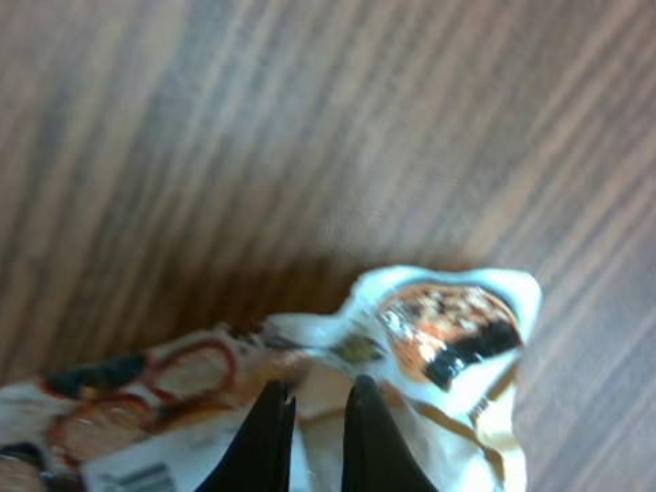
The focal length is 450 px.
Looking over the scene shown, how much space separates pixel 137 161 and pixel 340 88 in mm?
61

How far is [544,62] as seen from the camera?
134 mm

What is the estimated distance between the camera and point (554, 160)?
139mm

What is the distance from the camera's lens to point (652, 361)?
6.08 inches

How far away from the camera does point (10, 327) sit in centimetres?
12.2

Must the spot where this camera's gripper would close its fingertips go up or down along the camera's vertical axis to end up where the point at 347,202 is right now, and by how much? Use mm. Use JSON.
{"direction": "up", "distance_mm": 47}

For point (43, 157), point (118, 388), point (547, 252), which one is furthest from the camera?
point (547, 252)

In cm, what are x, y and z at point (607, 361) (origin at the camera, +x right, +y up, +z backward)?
(9.2, -3.8, -15.2)

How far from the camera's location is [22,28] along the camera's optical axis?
0.366 ft

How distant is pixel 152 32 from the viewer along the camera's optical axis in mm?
117

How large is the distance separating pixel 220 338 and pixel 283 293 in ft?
0.103

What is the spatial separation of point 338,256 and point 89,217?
0.238ft

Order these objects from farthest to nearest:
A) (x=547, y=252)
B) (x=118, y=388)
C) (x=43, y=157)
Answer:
(x=547, y=252) > (x=43, y=157) > (x=118, y=388)

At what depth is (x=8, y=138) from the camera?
4.52 inches

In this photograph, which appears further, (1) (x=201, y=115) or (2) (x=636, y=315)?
(2) (x=636, y=315)

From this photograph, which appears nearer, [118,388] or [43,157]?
[118,388]

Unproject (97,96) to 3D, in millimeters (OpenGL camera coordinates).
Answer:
(-63, 41, -117)

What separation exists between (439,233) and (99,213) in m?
0.100

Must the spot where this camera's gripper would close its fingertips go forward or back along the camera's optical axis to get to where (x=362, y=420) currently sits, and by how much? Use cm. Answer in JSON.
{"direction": "back", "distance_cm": 1.9}

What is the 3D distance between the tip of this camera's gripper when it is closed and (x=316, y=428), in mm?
20

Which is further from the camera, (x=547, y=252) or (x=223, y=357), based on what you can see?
(x=547, y=252)

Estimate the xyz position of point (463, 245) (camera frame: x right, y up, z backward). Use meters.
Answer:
(0.041, 0.000, -0.139)

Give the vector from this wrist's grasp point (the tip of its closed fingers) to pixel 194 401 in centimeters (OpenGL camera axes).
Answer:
(-2.4, -0.3, -0.9)

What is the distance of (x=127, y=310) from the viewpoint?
126 mm

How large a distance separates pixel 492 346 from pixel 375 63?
3.54 inches

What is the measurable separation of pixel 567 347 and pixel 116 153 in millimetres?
151

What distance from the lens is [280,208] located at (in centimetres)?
12.9
